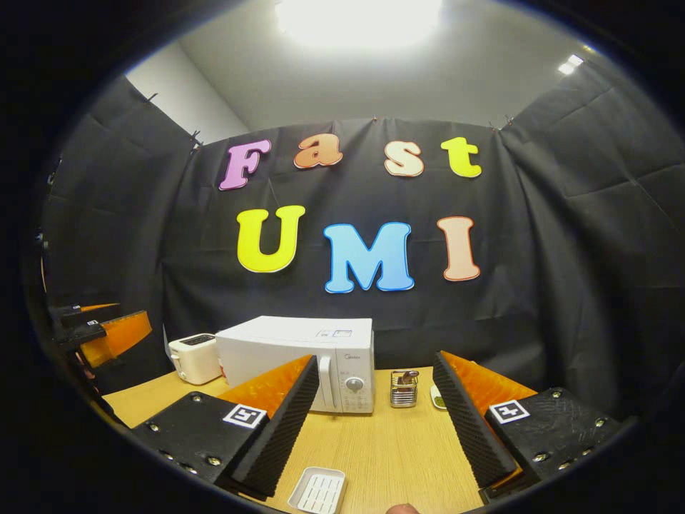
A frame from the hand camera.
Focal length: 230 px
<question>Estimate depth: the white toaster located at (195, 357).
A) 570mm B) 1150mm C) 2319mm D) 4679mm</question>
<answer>A)</answer>
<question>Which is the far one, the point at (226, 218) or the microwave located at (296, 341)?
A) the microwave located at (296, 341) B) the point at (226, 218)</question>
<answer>B)</answer>
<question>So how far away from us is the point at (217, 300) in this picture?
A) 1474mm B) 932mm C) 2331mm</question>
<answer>B)</answer>
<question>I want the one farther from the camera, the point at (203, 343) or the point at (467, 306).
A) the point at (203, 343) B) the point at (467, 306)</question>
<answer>B)</answer>
